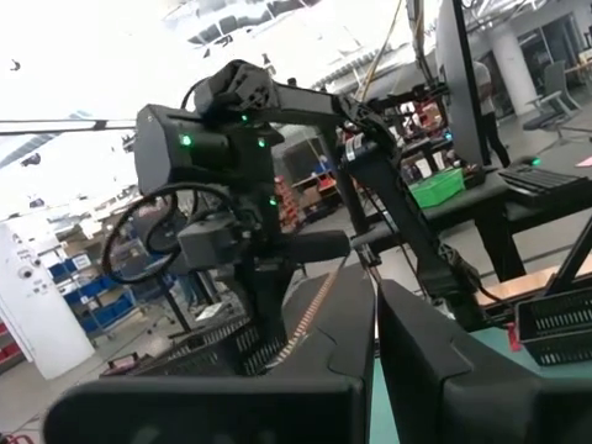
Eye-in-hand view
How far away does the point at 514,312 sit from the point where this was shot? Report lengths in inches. Approximately 23 in
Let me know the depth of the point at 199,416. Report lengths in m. Approximately 0.04 m
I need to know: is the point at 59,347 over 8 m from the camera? No
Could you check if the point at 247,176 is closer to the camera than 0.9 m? Yes
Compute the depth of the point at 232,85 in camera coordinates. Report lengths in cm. Approximately 40 cm
